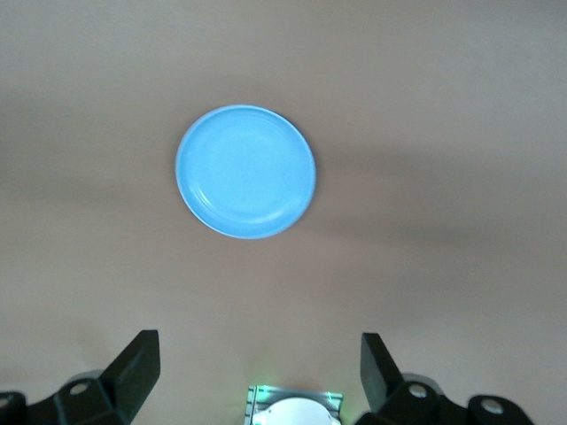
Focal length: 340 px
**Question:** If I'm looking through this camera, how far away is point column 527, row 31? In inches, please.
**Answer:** Roughly 17.4 in.

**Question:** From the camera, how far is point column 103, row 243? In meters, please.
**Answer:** 0.567 m or so.

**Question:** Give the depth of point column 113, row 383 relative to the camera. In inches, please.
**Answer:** About 4.4 in.

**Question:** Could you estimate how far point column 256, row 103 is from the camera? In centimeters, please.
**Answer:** The depth is 48.0 cm.

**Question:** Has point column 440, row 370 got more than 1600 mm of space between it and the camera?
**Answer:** no

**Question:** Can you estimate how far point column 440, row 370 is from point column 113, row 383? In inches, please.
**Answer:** roughly 28.0 in

